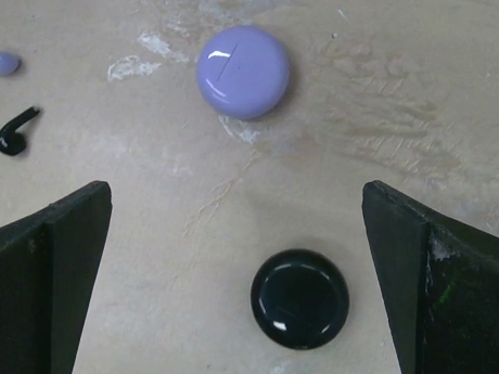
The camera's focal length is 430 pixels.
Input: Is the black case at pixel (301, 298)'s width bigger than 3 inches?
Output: No
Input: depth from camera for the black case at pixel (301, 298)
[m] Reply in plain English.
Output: From the viewpoint of this photo, the black case at pixel (301, 298) is 0.207 meters away.
